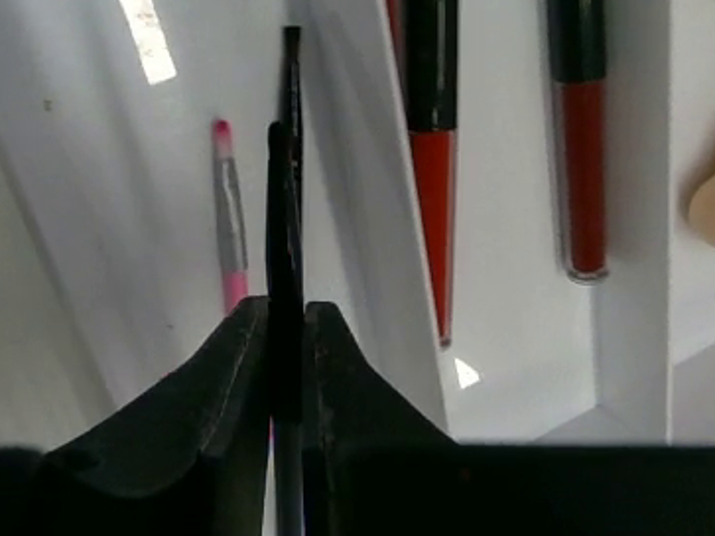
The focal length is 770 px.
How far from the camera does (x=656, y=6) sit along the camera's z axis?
0.19 metres

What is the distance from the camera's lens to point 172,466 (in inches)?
2.97

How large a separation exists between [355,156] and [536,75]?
0.192ft

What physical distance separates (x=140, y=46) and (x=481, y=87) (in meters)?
0.09

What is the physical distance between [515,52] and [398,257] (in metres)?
0.06

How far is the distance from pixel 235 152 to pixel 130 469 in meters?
0.12

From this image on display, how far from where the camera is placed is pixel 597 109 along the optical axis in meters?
0.21

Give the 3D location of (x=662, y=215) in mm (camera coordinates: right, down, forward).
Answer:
(85, -15, 217)

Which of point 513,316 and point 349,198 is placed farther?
point 513,316

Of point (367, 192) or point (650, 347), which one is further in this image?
point (650, 347)

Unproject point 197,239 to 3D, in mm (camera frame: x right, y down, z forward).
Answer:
(-39, -7, 187)

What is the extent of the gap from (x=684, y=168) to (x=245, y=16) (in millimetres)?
157

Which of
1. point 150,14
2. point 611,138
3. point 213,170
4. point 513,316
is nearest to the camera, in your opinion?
point 150,14

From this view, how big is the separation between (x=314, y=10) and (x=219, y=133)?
36 mm

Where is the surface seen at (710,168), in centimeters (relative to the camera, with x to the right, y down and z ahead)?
(11.6, -3.3, 25.7)

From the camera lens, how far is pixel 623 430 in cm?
27.7

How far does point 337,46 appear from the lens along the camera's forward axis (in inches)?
7.08

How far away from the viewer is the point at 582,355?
26.7cm

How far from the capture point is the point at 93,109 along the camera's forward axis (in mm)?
164

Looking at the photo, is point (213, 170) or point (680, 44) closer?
point (213, 170)

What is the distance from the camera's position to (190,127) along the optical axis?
17.5 cm

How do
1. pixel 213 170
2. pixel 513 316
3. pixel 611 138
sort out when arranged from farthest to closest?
pixel 513 316
pixel 611 138
pixel 213 170

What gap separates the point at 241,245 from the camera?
19.2 centimetres
